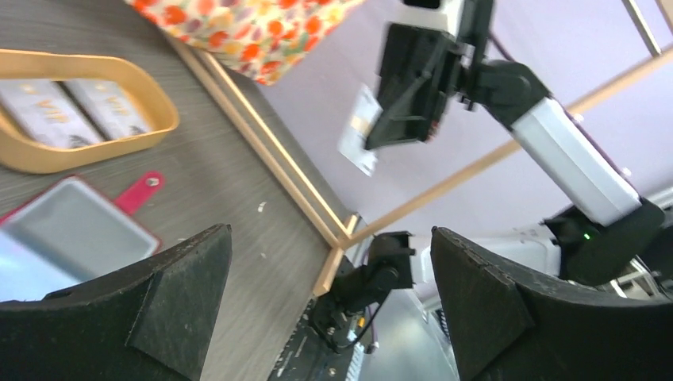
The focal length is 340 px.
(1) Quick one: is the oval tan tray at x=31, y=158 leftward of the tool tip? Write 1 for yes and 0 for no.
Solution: 1
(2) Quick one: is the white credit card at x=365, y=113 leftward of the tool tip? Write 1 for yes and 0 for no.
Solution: 0
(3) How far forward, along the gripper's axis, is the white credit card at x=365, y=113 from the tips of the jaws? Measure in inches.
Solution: 5.5in
